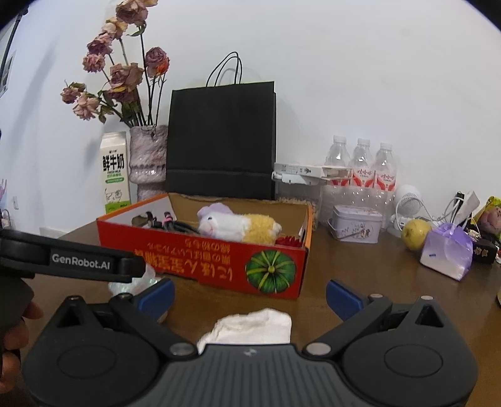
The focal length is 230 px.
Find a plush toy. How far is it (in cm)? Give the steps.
Pixel: (260, 229)
Endpoints: (199, 222), (280, 231)
Apparent span = √((280 - 199)² + (231 - 222)²) = 81 px
True span ≈ 11.7 cm
Distance from the camera = focal length · true span / apparent span = 230 · 11.7 / 81 = 33.2 cm
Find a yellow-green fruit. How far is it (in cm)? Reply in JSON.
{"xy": [415, 232], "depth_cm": 38.9}
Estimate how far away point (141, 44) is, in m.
0.510
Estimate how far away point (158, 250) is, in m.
0.298
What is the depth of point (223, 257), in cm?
27.4
